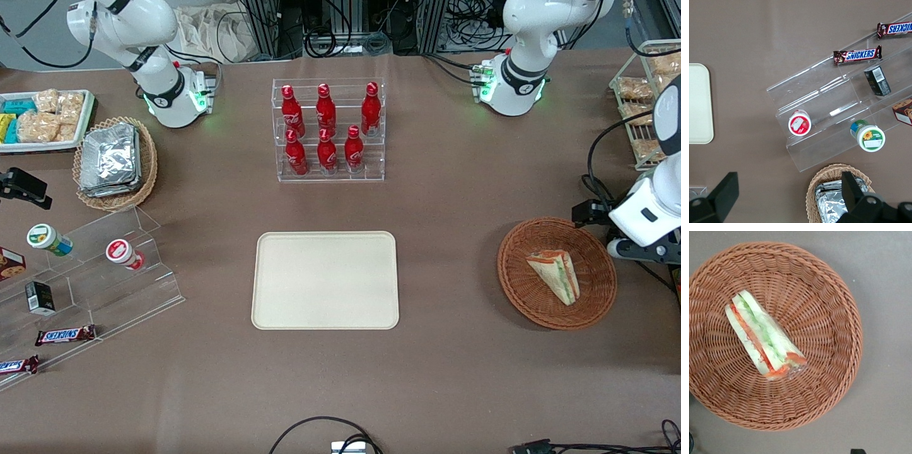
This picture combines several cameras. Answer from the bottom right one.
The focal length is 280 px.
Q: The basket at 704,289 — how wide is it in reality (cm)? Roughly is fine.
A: 29 centimetres, roughly.
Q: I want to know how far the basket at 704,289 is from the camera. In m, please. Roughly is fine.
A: I'd say 0.42 metres.
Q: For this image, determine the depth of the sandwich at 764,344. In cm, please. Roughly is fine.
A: Maybe 37 centimetres.
